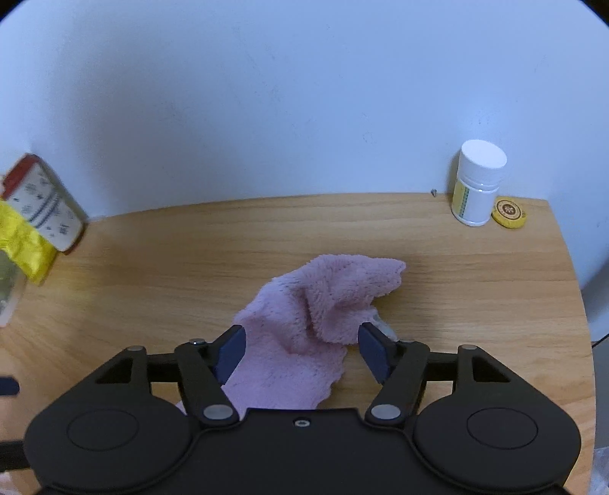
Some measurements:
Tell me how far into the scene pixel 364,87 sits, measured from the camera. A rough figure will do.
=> It's roughly 0.19 m from the lens.
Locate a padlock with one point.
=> I can't find the padlock in this picture.
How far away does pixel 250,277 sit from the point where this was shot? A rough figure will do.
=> About 0.26 m.
